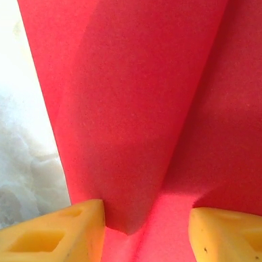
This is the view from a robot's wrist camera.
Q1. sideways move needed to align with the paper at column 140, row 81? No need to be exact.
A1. 4 millimetres left

